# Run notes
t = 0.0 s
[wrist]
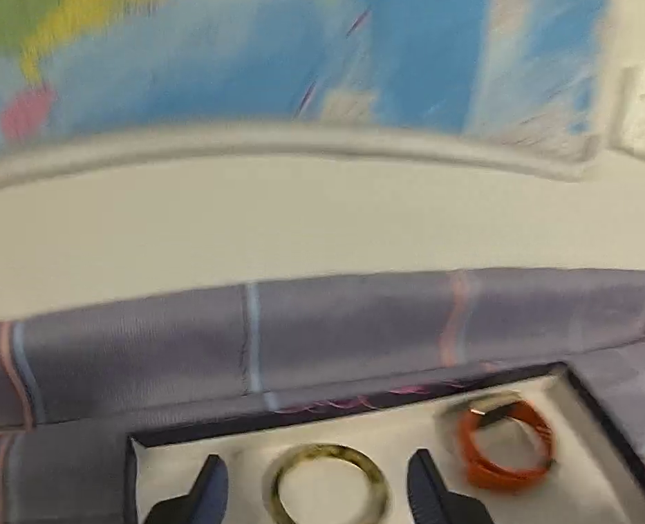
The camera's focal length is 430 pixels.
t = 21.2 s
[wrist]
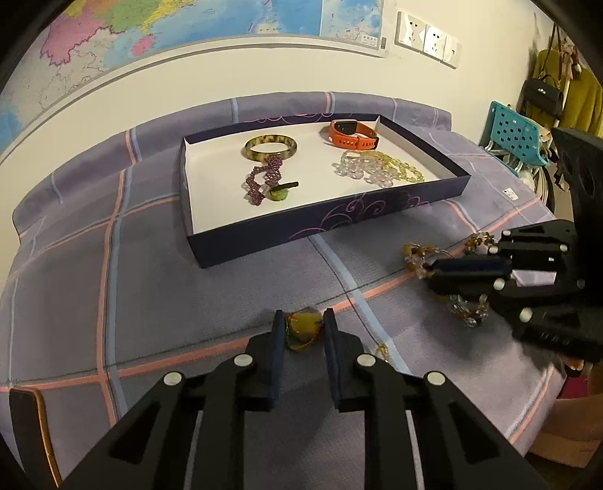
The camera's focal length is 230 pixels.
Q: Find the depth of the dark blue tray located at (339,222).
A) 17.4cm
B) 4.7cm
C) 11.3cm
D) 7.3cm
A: A
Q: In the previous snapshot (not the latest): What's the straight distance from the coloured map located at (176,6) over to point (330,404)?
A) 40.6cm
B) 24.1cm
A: B
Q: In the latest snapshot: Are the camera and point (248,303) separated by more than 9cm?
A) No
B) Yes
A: B
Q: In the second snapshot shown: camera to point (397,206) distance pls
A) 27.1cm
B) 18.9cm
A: B
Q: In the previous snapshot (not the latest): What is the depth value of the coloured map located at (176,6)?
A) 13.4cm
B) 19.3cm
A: B
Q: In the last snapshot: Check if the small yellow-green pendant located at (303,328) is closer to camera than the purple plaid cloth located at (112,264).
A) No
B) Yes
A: B
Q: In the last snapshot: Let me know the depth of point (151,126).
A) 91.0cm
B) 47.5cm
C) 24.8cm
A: C
